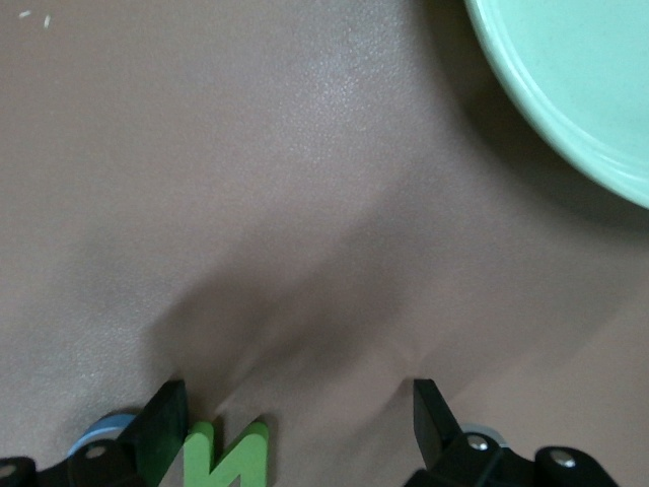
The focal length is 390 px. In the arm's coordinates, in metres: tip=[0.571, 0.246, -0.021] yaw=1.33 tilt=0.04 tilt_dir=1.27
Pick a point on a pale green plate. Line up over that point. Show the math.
Pale green plate: pixel (569, 60)
Spot straight below the gripper: (300, 388)
Offset right in the picture: about 0.096 m
Offset up in the picture: about 0.125 m
Picture right, in the arm's axes = (cos(yaw), sin(yaw)) = (cos(1.33), sin(1.33)) = (0.238, 0.971)
Picture up, in the arm's axes = (-sin(yaw), cos(yaw)) = (-0.971, 0.238)
Move = offset right * picture right + offset up * picture up = 0.096 * (0.238, 0.971) + 0.125 * (-0.971, 0.238) = (-0.099, 0.123) m
Target = tip + move = (0.571, 0.246) + (-0.099, 0.123) = (0.472, 0.369) m
Length of the move = sqrt((-0.099)^2 + 0.123^2) = 0.158 m
Lined up before the move (within 0.02 m)? 0.158 >= 0.02, so no
